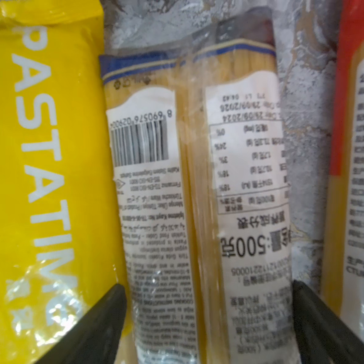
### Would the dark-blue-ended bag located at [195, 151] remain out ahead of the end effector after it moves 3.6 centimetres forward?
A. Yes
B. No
B. No

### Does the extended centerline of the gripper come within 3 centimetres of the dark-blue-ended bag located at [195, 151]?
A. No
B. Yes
A. No

